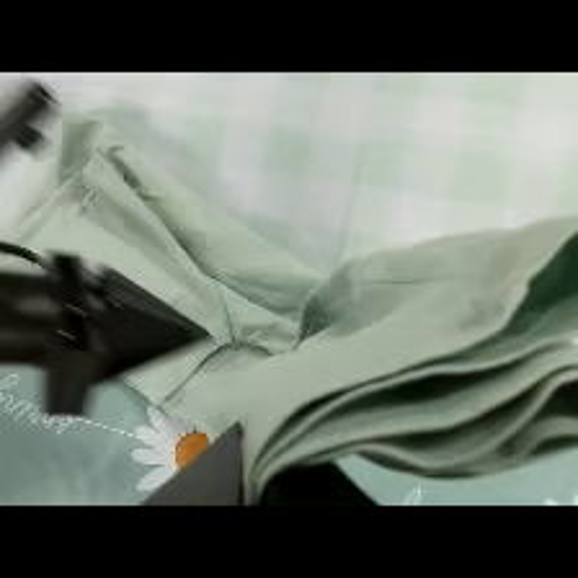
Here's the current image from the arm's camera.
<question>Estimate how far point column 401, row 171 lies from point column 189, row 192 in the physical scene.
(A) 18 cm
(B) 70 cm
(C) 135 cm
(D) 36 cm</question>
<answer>(A)</answer>
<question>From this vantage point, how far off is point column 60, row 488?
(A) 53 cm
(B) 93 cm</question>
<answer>(A)</answer>
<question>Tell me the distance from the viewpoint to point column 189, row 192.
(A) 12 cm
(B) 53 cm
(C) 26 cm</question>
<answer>(B)</answer>
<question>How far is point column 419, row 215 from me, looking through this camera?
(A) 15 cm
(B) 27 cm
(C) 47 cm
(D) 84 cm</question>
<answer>(C)</answer>
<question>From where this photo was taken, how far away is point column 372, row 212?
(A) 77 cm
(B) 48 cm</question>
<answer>(B)</answer>
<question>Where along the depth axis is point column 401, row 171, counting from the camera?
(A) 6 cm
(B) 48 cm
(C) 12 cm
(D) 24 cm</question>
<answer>(B)</answer>
